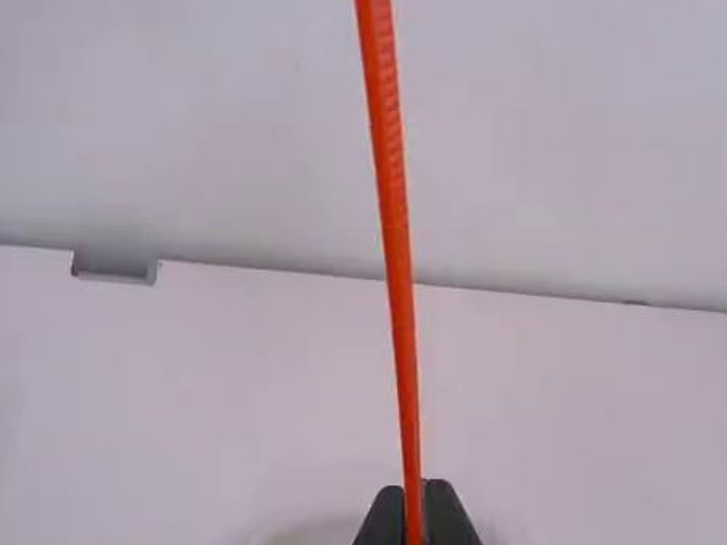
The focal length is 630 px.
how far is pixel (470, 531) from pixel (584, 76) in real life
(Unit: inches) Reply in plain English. The distance is about 20.3 inches.
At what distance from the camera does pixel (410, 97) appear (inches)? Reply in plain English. It's 20.2 inches away.
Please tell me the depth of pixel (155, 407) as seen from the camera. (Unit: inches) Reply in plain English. The camera is 18.5 inches from pixel (155, 407).
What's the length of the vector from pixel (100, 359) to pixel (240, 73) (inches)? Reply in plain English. They're about 9.4 inches apart.
